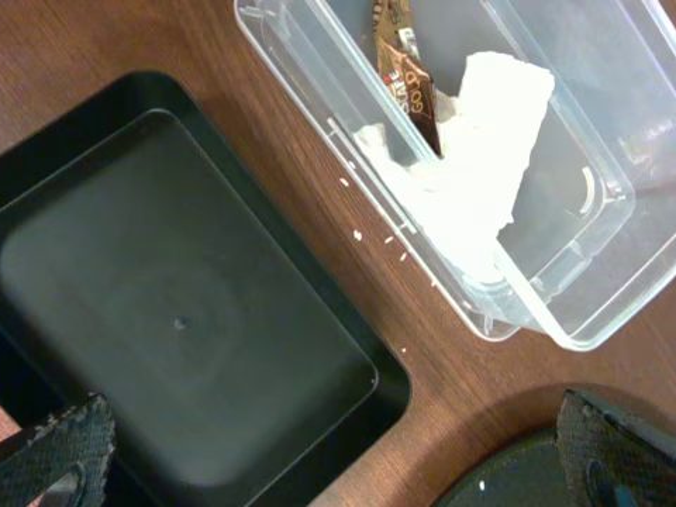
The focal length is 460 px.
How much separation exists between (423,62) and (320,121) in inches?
3.82

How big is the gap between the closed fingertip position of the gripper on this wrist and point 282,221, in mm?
222

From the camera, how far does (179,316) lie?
30.7 centimetres

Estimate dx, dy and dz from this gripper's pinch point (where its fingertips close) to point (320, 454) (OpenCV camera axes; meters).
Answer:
(-0.012, 0.105, 0.221)

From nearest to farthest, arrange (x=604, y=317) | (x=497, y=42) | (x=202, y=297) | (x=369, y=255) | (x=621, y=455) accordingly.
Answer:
(x=621, y=455), (x=604, y=317), (x=202, y=297), (x=369, y=255), (x=497, y=42)

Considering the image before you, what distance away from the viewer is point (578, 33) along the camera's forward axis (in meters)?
0.34

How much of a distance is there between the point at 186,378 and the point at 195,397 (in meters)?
0.01

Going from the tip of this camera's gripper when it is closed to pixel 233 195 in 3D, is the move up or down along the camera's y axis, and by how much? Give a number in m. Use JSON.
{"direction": "up", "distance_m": 0.075}

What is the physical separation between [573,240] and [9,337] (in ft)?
1.36

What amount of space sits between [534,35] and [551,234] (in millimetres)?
161

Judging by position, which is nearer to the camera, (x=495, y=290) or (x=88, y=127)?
(x=88, y=127)

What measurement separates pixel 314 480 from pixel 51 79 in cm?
31.4

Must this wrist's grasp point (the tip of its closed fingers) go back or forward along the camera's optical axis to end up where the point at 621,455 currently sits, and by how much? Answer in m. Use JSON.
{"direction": "back", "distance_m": 0.021}

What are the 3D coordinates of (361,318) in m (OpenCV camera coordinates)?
(0.016, 0.045, 0.313)

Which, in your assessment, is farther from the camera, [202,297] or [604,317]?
[202,297]

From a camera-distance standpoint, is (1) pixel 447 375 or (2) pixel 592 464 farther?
(1) pixel 447 375

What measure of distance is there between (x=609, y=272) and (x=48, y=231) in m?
0.38

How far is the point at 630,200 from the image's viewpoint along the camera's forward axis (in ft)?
1.24

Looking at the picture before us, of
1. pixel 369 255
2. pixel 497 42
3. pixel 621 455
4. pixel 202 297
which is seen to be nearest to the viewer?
pixel 621 455

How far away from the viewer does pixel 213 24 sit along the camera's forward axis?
32.1 cm

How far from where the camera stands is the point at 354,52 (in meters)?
0.24

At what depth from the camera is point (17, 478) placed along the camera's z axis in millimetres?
67

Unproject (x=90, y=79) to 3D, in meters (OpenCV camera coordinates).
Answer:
(-0.164, -0.115, 0.302)

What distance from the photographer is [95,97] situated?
0.871 feet

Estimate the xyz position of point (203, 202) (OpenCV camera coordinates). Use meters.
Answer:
(-0.092, -0.035, 0.313)

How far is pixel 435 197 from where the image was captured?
0.31 m

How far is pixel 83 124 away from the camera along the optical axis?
277 mm
